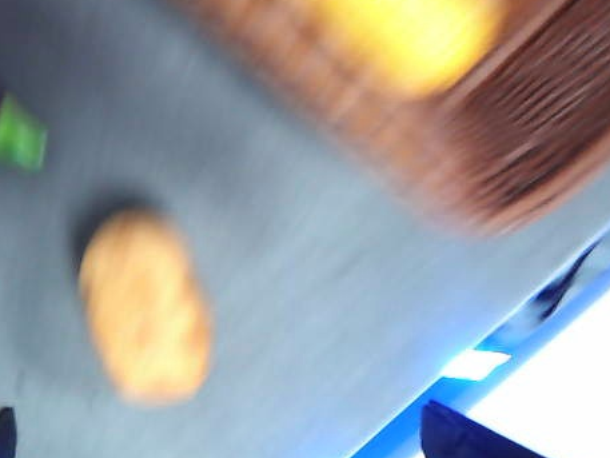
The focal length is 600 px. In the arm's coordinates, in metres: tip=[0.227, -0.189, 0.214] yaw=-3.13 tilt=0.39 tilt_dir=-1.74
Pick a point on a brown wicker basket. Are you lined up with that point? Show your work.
Brown wicker basket: at (466, 143)
Spot straight below the gripper: (196, 366)
Offset right in the picture ≈ 0.147 m
Offset up in the picture ≈ 0.116 m
Picture right, in the arm's axes = (cos(yaw), sin(yaw)) = (cos(-3.13), sin(-3.13)) = (-1.000, -0.012)
Picture up, in the arm's axes = (-sin(yaw), cos(yaw)) = (0.012, -1.000)
Move = offset right · picture right + offset up · picture up = 0.147 · (-1.000, -0.012) + 0.116 · (0.012, -1.000) = (-0.146, -0.118) m
New position = tip + move = (0.227, -0.189) + (-0.146, -0.118) = (0.081, -0.307) m
Length of the move = √((-0.146)² + (-0.118)²) = 0.188 m
Lined up (within 0.02 m)? 0.188 ≥ 0.02, so no
